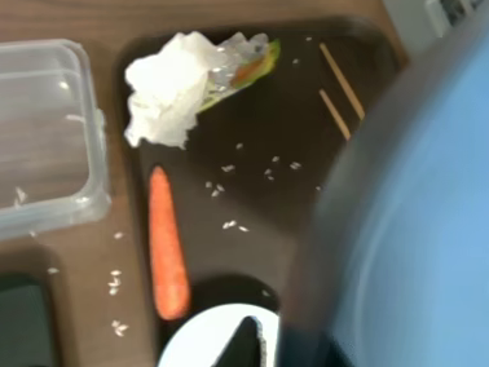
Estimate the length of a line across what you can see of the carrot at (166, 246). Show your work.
Real size ≈ 13.5 cm
Opposite edges: (158, 167), (174, 318)
Apparent size = √((174 - 158)² + (318 - 167)²) = 152 px
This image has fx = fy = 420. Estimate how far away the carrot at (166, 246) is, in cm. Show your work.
Depth = focal length × real size / apparent size = 420 × 13.5 / 152 = 37.3 cm
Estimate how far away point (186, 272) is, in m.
0.379
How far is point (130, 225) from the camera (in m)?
0.383
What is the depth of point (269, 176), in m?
0.416
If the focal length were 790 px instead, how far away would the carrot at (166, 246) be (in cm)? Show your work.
Depth = focal length × real size / apparent size = 790 × 13.5 / 152 = 70.2 cm
